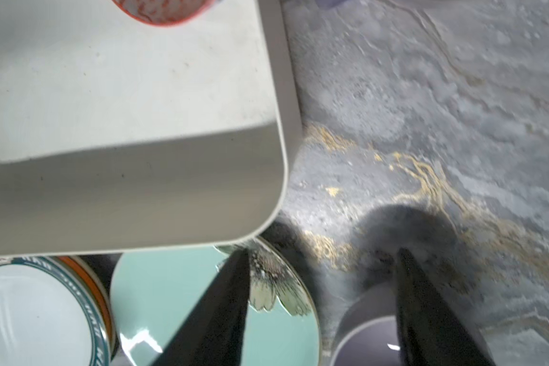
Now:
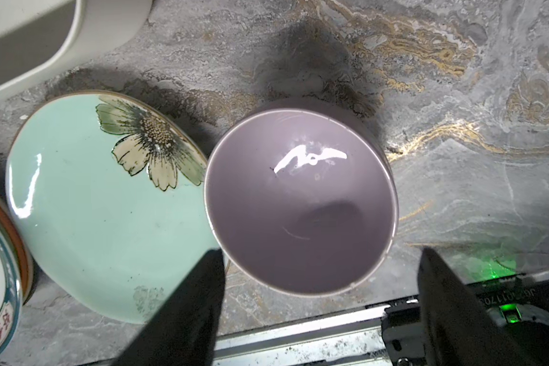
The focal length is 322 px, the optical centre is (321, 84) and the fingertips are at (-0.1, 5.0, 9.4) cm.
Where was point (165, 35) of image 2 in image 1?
[292, 180]
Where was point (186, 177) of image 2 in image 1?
[283, 305]
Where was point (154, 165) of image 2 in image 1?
[255, 286]
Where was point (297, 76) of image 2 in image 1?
[405, 244]
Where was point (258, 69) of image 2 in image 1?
[371, 229]
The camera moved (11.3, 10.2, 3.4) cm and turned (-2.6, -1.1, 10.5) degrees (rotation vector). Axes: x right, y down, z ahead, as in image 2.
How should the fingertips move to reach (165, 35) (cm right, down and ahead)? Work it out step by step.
Same point in image 1: (292, 180)
Lens distortion: small
With the camera's turn undone = (292, 180) rotated by (2.6, 1.1, -10.5) degrees = (315, 167)
Shift in x = 315 − 165 = 150 px
Pixels from centre = 315 − 321 = -6 px
Depth = (focal length × move right − pixels from centre × move ahead) ÷ shift = (322 × 11.3 − (-6) × 3.4) ÷ 150 = (3638.6 − (-20.4)) ÷ 150 = 3659 ÷ 150 = 24.4 cm
Right of the camera ≈ -11.8 cm
Down from the camera ≈ -3.5 cm
From the fingertips = (right, down, depth) − fingertips = (-11.8, -3.5, 24.4) − (-0.1, 5.0, 9.4) = (-11.7, -8.5, 15.0) cm
Between the fingers? no
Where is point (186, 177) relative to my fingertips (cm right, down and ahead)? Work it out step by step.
Same point in image 1: (283, 305)
Lens distortion: small
With the camera's turn undone = (283, 305) rotated by (2.6, 1.1, -10.5) degrees = (329, 287)
Shift in x = 329 − 186 = 143 px
Pixels from centre = 329 − 321 = 8 px
Depth = (focal length × move right − pixels from centre × move ahead) ÷ shift = (322 × 11.3 − 8 × 3.4) ÷ 143 = (3638.6 − 27.2) ÷ 143 = 3611.4 ÷ 143 = 25.3 cm
Right of the camera ≈ -10.5 cm
Down from the camera ≈ 6.8 cm
From the fingertips = (right, down, depth) − fingertips = (-10.5, 6.8, 25.3) − (-0.1, 5.0, 9.4) = (-10.4, 1.8, 15.9) cm
Between the fingers? no
